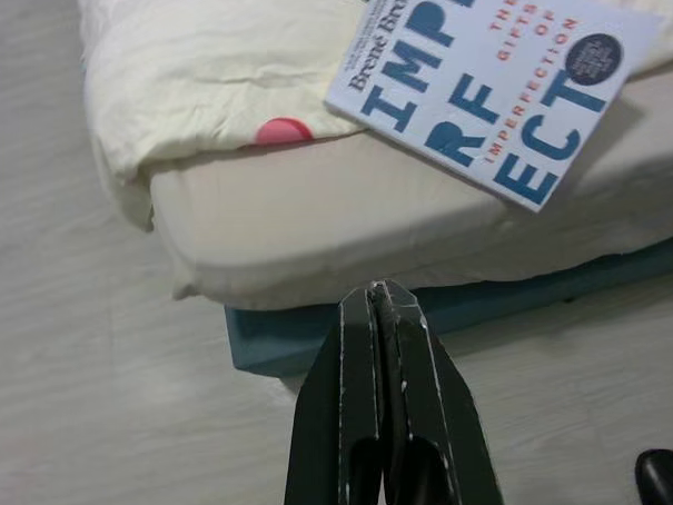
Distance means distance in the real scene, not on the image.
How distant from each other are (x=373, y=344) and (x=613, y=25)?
13.26 inches

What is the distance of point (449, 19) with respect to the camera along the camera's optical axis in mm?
345

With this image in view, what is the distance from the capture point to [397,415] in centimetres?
6.8

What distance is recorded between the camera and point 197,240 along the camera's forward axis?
37.9 centimetres

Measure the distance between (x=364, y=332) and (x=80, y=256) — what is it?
3.072ft

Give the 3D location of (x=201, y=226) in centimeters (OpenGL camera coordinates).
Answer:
(-11.4, 2.2, -38.2)

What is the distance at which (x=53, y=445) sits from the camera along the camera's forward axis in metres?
0.796

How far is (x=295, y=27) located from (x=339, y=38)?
0.041m

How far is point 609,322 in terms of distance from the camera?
0.760 meters

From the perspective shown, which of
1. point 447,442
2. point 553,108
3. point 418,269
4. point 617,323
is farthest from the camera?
point 617,323

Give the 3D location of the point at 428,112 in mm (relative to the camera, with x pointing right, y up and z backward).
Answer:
(73, 111, -356)

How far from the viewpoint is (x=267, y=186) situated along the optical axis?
0.384 metres

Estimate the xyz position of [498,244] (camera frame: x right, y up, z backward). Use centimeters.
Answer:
(14.7, 0.8, -40.4)

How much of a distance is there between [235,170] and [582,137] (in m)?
0.275

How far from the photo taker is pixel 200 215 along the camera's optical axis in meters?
0.386

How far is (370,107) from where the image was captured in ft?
1.216

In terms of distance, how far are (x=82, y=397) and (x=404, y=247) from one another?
0.718 metres

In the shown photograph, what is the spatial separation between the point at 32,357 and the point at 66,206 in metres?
0.299

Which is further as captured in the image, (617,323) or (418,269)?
(617,323)

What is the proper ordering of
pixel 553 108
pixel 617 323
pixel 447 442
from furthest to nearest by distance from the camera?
pixel 617 323, pixel 553 108, pixel 447 442

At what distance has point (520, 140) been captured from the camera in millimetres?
337

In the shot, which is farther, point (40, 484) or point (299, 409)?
point (40, 484)

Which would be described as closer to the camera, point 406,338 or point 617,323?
point 406,338
